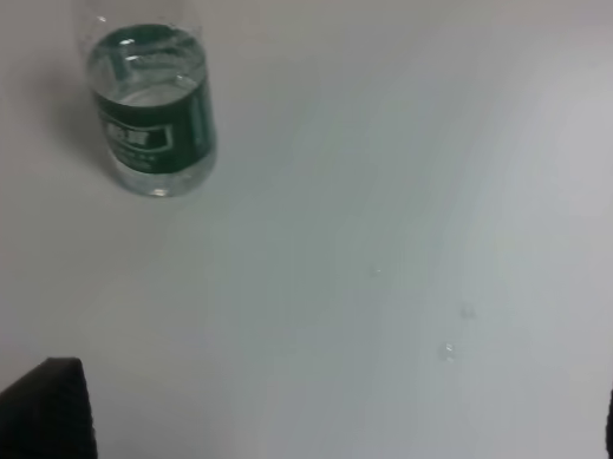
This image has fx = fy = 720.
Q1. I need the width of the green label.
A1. 55mm

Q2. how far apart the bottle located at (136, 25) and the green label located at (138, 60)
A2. 16mm

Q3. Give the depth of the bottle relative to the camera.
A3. 336mm

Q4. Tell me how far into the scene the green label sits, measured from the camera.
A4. 343mm

